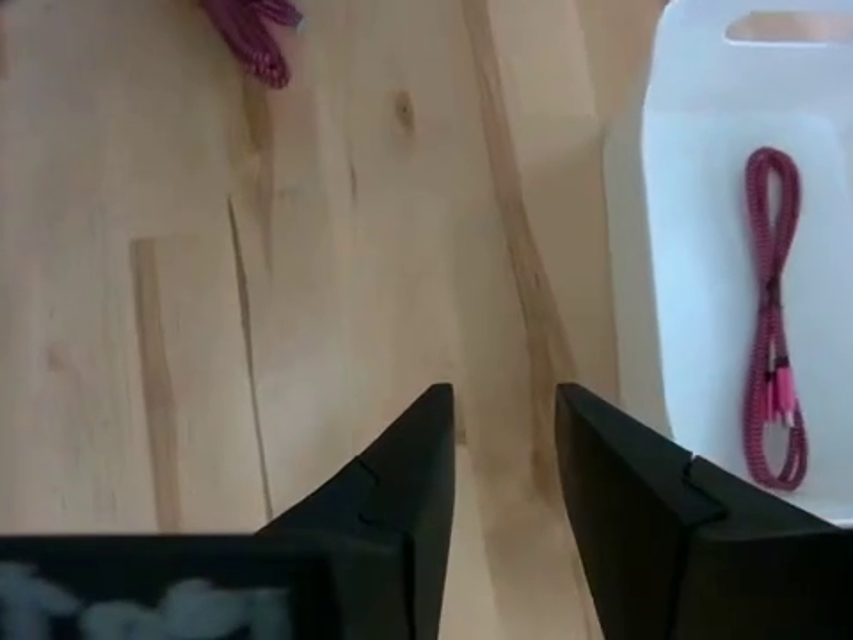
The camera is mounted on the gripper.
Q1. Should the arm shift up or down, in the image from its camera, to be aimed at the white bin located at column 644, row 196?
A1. up

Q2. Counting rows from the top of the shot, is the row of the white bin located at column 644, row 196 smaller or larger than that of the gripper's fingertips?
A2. smaller

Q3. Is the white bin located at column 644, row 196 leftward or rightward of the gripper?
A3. right

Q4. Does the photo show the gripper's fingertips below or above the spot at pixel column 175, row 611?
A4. above

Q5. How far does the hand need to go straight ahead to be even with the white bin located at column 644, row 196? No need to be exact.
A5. 12 centimetres

